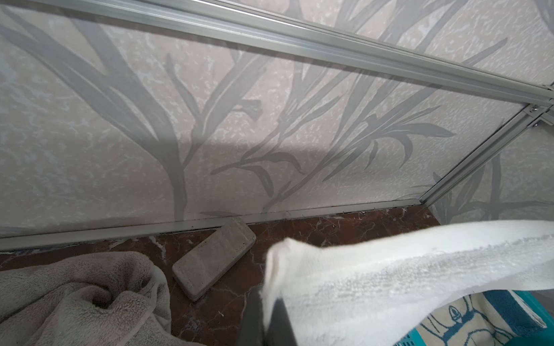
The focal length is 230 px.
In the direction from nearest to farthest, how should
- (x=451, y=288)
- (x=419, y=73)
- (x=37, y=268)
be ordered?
(x=451, y=288) < (x=37, y=268) < (x=419, y=73)

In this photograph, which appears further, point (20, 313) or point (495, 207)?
point (495, 207)

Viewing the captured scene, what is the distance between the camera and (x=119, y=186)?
1.263 feet

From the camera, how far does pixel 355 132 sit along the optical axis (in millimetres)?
480

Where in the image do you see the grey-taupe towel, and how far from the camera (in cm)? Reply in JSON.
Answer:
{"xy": [67, 312], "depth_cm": 20.7}

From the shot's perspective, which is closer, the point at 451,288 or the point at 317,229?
the point at 451,288

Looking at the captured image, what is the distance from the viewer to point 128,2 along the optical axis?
0.212m

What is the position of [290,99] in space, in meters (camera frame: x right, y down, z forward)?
(0.021, -0.112, 0.369)

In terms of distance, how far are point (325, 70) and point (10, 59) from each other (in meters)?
0.374

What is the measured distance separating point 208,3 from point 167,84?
0.108 meters

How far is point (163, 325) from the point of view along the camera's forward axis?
0.257m

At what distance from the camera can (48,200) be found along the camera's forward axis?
0.358m

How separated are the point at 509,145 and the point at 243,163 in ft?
2.368

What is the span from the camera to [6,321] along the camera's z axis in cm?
24.4

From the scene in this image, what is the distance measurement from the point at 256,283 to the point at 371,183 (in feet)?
1.358

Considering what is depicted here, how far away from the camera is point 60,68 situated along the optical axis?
24.0 cm

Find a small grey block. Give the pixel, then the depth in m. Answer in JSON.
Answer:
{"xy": [215, 258], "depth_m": 0.422}

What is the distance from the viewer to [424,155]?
638 millimetres

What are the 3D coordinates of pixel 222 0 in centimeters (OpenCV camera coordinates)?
(-6.0, -17.7, 24.4)
